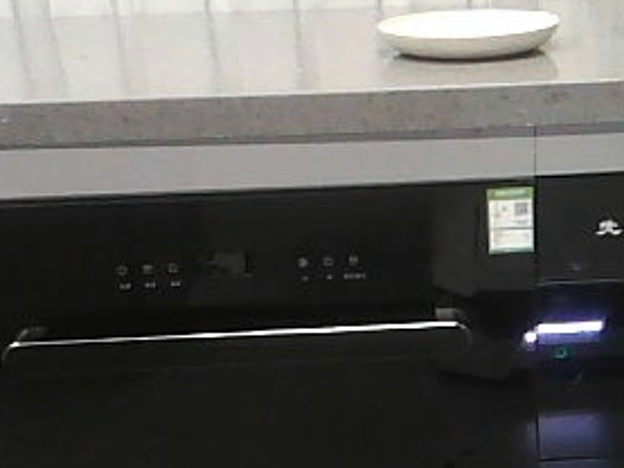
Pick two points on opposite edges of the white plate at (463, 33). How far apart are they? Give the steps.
Physical size ≈ 17.8 cm
Edges: (379, 33), (553, 33)
Apparent size = 553 - 379 = 174 px
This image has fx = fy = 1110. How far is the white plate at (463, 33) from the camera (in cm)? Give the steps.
Distance = focal length × physical size / apparent size = 1110 × 17.8 / 174 = 113.6 cm
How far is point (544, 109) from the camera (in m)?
1.02
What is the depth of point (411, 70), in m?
1.09
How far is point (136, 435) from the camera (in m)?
1.18
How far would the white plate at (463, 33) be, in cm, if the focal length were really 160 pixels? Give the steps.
Distance = focal length × physical size / apparent size = 160 × 17.8 / 174 = 16.4 cm
